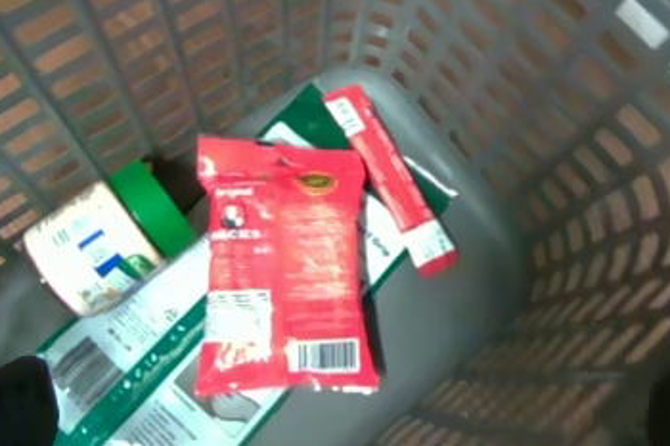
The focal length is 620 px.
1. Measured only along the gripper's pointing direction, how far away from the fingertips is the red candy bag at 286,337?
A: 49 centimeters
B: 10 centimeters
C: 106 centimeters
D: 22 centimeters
D
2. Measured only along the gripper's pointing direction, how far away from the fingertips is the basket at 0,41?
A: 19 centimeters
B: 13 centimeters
A
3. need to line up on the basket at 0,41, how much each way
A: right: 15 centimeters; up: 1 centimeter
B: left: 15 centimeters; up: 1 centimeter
B
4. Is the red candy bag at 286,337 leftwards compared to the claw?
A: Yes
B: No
A
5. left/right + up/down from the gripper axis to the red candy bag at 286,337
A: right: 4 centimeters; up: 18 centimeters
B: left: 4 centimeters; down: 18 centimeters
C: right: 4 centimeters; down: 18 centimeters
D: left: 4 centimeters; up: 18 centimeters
B
